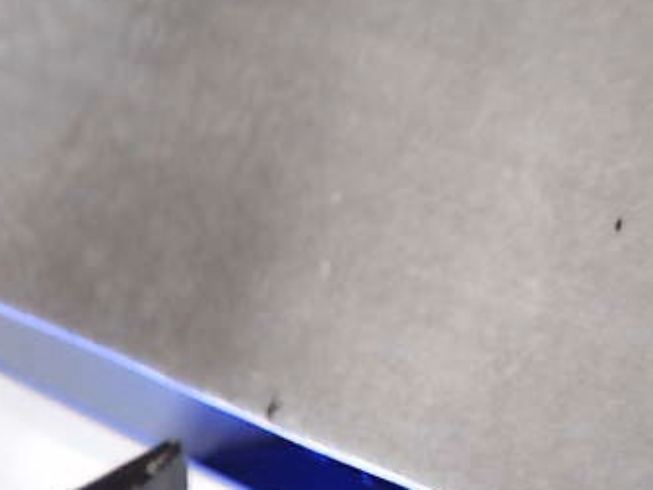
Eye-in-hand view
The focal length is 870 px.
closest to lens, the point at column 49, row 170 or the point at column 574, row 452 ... The point at column 574, row 452
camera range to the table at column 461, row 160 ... 0.376 m
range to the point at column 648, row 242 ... 0.340 m
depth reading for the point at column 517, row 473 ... 0.330 m
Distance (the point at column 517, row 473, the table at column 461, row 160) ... 0.135 m
